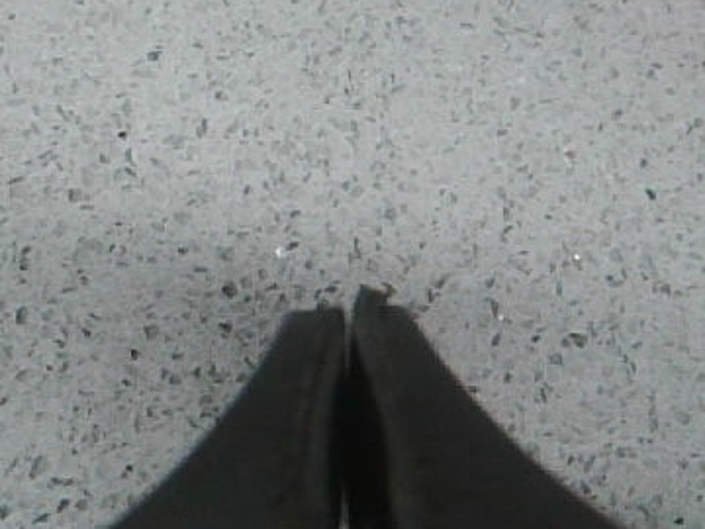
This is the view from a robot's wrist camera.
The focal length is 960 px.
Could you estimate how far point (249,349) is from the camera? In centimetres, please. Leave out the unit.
19.7
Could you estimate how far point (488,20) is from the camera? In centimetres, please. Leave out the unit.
21.9
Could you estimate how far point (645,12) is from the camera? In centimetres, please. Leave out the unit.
22.5
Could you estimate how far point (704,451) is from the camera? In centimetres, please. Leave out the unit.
20.3
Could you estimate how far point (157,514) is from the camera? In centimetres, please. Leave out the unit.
7.5
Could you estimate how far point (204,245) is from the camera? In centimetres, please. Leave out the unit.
20.0
